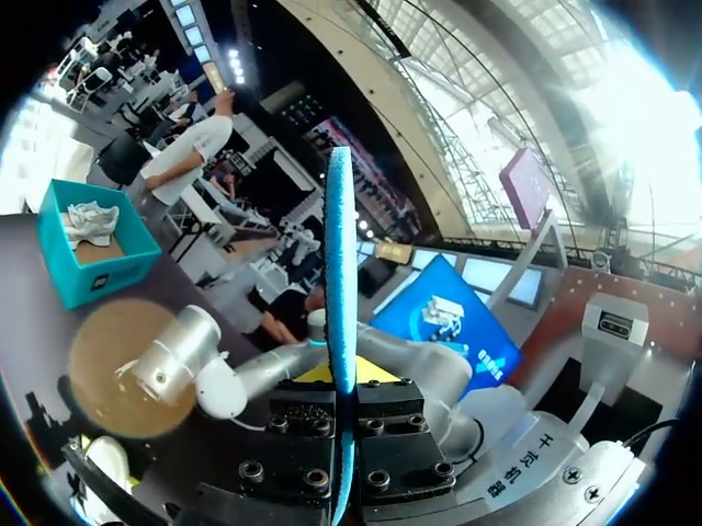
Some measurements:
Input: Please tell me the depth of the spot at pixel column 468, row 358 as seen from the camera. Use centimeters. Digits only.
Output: 130.8
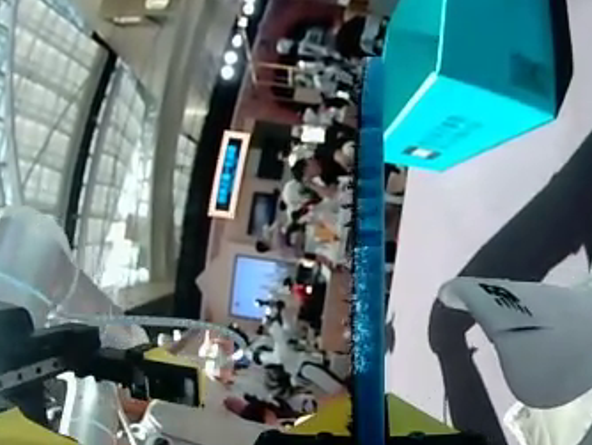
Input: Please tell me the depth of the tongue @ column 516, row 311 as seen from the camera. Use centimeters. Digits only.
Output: 11.4
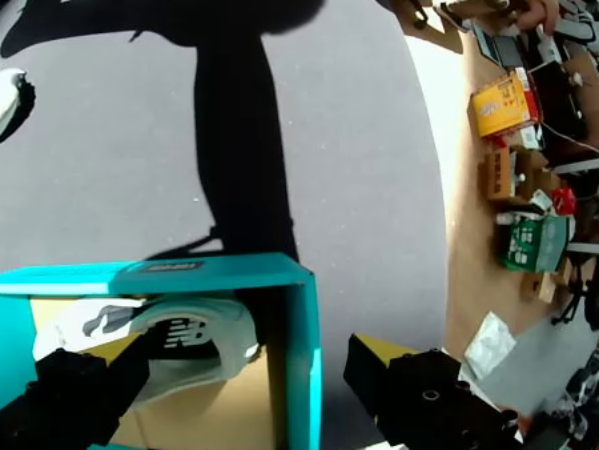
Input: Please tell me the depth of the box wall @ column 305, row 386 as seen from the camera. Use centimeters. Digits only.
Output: 19.9
